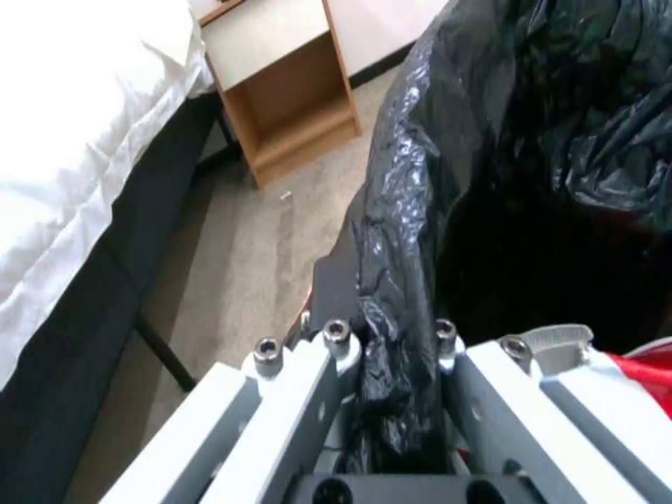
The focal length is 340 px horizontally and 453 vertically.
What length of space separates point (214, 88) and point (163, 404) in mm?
767

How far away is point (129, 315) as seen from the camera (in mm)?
587

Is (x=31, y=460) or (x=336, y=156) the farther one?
(x=336, y=156)

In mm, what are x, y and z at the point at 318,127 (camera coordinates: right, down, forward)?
(-52, -324, 1198)

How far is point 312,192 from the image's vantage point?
1069 mm

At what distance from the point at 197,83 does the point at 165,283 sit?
47.9cm

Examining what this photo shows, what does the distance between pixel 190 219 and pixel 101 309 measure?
0.796 m

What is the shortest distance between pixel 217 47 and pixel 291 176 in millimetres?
375

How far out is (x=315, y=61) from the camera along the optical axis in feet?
4.334

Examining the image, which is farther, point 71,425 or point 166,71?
point 166,71

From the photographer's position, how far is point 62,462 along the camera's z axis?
40.9 cm

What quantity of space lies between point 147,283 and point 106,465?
0.297 m

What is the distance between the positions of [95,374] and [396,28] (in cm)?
138.9

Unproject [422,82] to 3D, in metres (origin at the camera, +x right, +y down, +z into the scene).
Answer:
(0.030, -0.043, 0.115)

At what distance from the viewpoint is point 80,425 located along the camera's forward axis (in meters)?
0.444

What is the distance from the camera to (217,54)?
1.033 meters

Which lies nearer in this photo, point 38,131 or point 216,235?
point 38,131

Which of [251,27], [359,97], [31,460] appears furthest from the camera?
[359,97]

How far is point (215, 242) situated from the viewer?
1104mm

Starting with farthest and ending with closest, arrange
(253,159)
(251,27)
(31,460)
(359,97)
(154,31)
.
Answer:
1. (359,97)
2. (253,159)
3. (251,27)
4. (154,31)
5. (31,460)

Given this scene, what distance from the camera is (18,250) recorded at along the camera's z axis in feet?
1.205

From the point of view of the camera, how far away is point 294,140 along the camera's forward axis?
120.7 cm

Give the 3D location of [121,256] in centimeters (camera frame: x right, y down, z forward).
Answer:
(-37.8, 0.9, 60.5)
